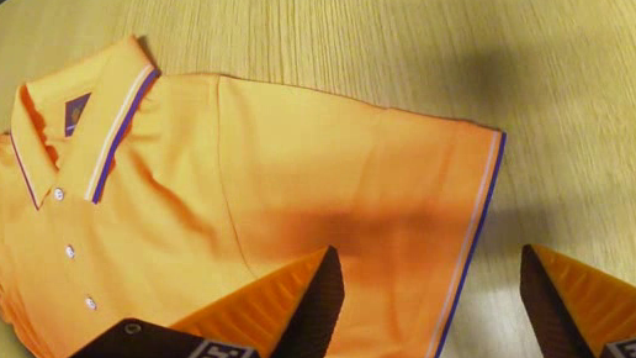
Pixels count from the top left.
camera-to-wooden table at [615, 124] distance (mm): 142
direct distance the wooden table at [615, 124]–the orange polo shirt at [186, 211] (mm): 219
distant one of point [136, 19], the orange polo shirt at [186, 211]: point [136, 19]
point [574, 115] depth (mm): 150
